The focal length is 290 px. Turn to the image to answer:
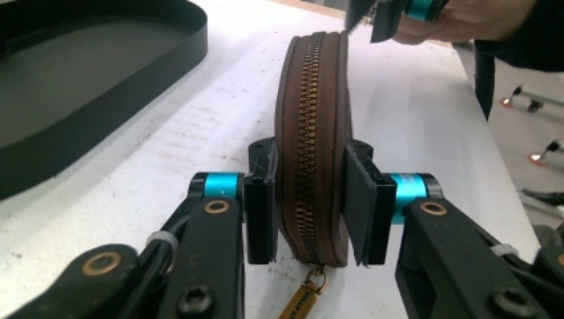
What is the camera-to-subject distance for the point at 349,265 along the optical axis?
151mm

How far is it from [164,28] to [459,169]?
1.060 ft

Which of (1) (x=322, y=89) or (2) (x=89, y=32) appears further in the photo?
(2) (x=89, y=32)

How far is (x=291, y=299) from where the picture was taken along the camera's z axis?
0.131 m

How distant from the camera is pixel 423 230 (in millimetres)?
63

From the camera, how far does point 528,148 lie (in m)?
1.413

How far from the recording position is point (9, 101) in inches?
7.97

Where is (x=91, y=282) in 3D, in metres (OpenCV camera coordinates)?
(-0.034, 0.022, 0.051)

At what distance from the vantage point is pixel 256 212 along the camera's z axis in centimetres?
7.7

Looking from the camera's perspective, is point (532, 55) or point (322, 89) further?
point (532, 55)

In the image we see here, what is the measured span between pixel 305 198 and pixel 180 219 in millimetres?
42

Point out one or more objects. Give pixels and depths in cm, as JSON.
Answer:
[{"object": "pouch", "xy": [313, 133], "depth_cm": 9.6}, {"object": "gold pull tag", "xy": [302, 301], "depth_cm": 13.2}]

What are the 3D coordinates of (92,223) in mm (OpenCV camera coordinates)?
(-97, 33, 146)

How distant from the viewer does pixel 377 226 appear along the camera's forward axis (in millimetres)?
76

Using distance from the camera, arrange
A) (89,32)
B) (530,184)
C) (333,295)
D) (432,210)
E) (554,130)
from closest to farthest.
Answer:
(432,210), (333,295), (89,32), (530,184), (554,130)

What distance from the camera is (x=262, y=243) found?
8.0cm

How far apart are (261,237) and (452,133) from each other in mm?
241

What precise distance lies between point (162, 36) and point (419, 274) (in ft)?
1.080
